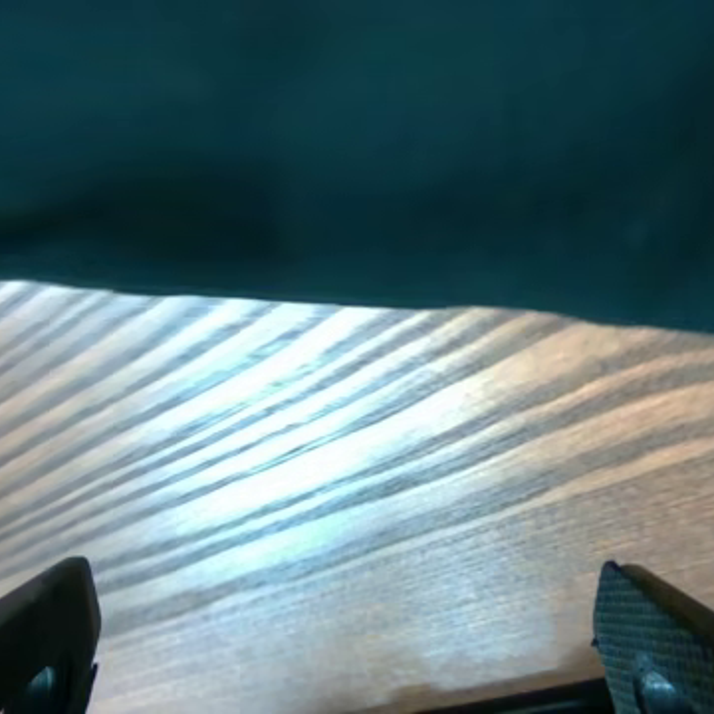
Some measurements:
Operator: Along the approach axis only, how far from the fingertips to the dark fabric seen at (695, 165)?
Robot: 0.045 meters more.
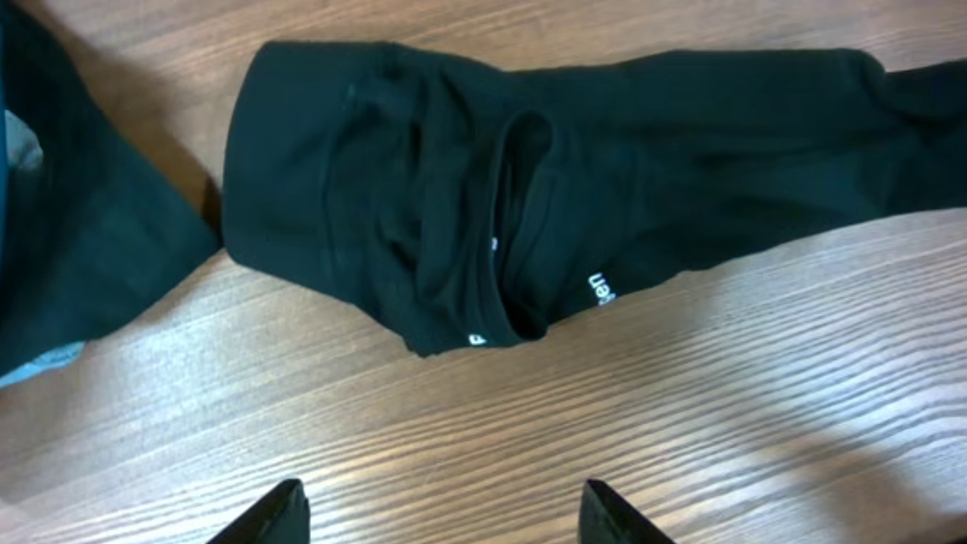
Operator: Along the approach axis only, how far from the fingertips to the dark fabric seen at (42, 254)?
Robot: 0.188 meters more.
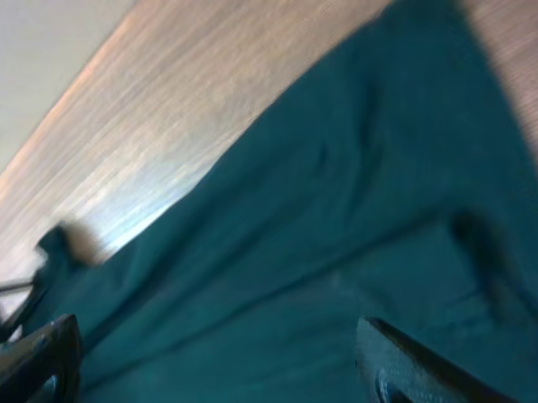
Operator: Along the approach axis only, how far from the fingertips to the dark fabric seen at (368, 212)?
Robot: 0.138 meters more.
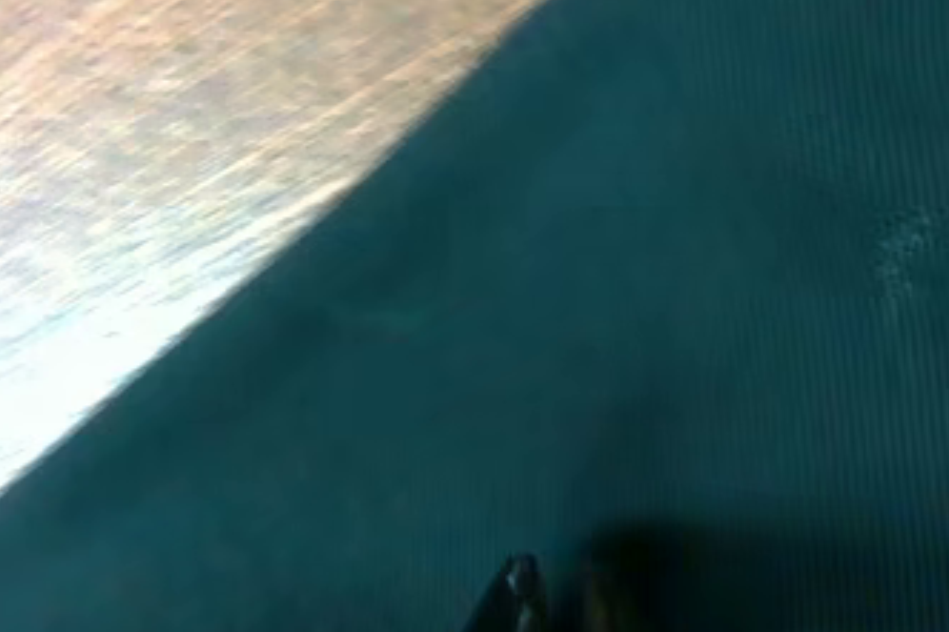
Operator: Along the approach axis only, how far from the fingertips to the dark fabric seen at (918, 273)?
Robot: 0.019 meters more.
